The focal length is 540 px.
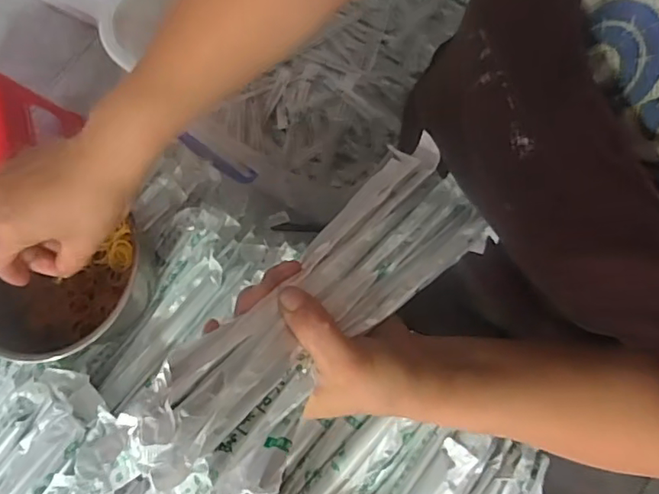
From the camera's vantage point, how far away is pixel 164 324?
1.417 feet

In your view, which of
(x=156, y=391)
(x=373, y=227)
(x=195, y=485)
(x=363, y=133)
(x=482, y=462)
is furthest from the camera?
(x=363, y=133)

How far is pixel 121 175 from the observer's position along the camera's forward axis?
11.99 inches

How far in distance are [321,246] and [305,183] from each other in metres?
0.840

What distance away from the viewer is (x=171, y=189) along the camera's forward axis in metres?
0.459

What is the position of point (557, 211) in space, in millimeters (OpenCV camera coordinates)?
(103, -16, 252)

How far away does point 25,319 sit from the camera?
1.335 feet

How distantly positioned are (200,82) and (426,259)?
167 millimetres

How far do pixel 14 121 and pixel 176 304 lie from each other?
2.478ft

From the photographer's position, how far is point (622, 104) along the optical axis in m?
0.216

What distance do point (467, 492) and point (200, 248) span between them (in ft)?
0.910

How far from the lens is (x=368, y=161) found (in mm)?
1132

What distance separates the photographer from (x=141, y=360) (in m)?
0.427

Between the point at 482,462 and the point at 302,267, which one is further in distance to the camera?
the point at 482,462

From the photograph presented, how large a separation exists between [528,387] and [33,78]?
1342 millimetres

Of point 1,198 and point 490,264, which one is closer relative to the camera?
point 1,198

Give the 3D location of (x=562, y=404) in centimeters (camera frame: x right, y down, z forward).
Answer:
(13.3, 9.0, 31.8)

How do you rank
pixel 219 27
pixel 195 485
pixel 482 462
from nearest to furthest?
pixel 195 485, pixel 219 27, pixel 482 462

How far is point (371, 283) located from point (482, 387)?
89 millimetres

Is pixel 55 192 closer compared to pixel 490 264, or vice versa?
pixel 55 192

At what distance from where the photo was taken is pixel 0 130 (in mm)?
934

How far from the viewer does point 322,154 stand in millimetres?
1113

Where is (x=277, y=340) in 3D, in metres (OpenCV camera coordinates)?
(-0.026, 0.046, 0.268)
